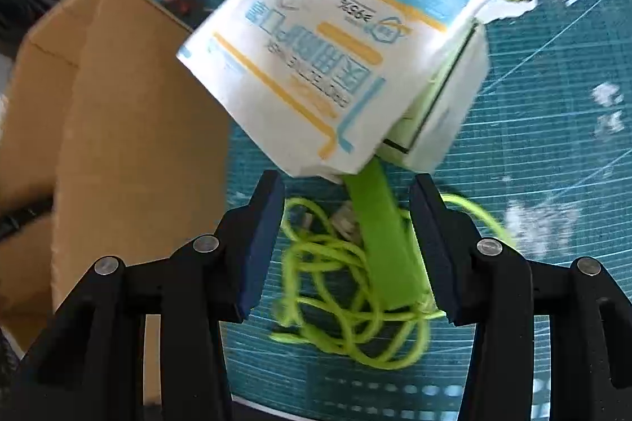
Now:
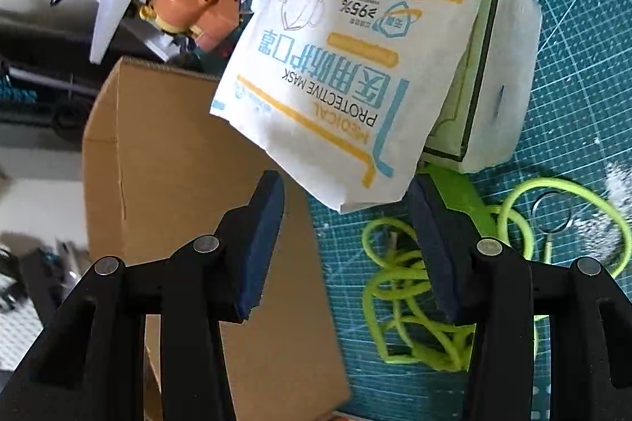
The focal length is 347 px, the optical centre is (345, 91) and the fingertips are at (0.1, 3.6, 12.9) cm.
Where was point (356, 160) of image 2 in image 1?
[319, 132]
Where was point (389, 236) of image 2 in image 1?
[303, 217]
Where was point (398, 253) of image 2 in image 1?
[311, 234]
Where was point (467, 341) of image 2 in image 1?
[363, 327]
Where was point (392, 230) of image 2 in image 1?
[307, 211]
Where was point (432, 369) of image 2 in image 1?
[319, 352]
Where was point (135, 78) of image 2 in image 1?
out of view
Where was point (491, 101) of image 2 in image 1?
[439, 117]
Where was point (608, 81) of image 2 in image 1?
[526, 135]
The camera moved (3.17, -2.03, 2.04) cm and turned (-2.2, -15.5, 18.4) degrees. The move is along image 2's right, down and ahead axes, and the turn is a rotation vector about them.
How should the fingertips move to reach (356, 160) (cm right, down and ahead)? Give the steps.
In image 1: (319, 132)
Lens distortion: small
Corrected for the turn = (319, 132) rotated by (2.2, 15.5, -18.4) degrees = (425, 110)
Disparity in x = 425 - 356 = 69 px
Pixels from centre = 425 - 345 = 80 px
Depth = (focal length * move right - pixels from centre * move ahead) / disparity = (347 * 3.17 - 80 * 2.04) / 69 = (1099.99 - 163.2) / 69 = 936.79 / 69 = 13.6 cm
Right of the camera = (x - centre x) * depth / focal length = (356 - 345) * 13.6 / 347 = 0.4 cm
Down from the camera = (y - centre y) * depth / focal length = (160 - 91) * 13.6 / 347 = 2.7 cm
From the fingertips = (right, down, depth) - fingertips = (0.4, 2.7, 13.6) - (0.1, 3.6, 12.9) = (0.3, -0.9, 0.7) cm
Between the fingers? maybe
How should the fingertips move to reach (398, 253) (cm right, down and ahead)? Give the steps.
In image 1: (311, 234)
Lens distortion: too large to triangulate
Depth ~ 20.0 cm
Right of the camera ~ 3.3 cm
Down from the camera ~ 10.3 cm
From the fingertips = (right, down, depth) - fingertips = (3.3, 10.3, 20.0) - (0.1, 3.6, 12.9) = (3.2, 6.7, 7.1) cm
Between the fingers? no
